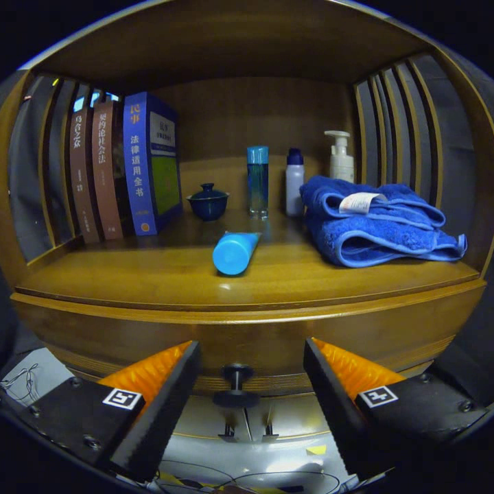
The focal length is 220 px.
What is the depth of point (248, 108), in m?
0.368
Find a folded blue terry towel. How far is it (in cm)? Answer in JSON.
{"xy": [377, 229], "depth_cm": 18.2}
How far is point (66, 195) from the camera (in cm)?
24.3
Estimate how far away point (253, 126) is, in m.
0.389
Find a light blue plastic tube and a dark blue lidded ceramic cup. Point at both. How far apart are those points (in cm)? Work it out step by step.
Light blue plastic tube: at (234, 252), depth ≈ 18.2 cm
Dark blue lidded ceramic cup: at (208, 201), depth ≈ 34.5 cm
Offset in the image plane ≈ 11.2 cm
Depth offset = 34.5 - 18.2 = 16.3 cm
Total distance = sqrt(offset in the image plane^2 + depth offset^2) = sqrt(11.2^2 + 16.3^2) = 19.8 cm
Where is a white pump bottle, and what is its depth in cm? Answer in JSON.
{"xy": [340, 158], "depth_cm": 33.6}
